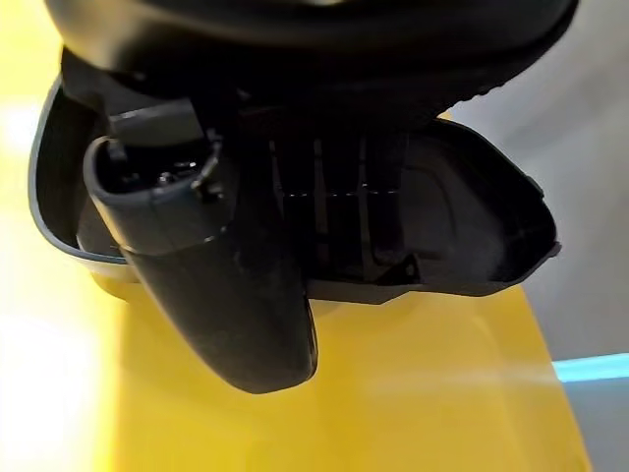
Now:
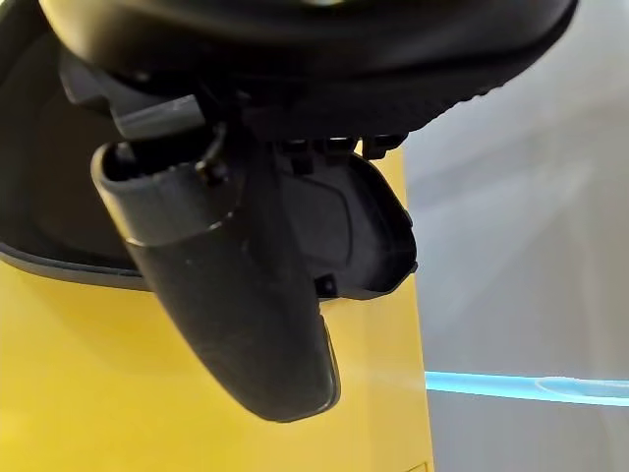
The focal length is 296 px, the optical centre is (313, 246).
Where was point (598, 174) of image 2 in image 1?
out of view
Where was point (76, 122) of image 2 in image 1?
hidden
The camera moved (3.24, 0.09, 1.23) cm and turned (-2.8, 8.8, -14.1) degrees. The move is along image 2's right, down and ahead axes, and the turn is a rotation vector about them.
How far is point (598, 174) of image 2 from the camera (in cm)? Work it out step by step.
Same point in image 1: out of view, so can't triangulate
Depth by eye: about 50.2 cm
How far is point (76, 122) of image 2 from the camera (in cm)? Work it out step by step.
Same point in image 1: hidden, so can't triangulate
Depth by eye: about 13.6 cm
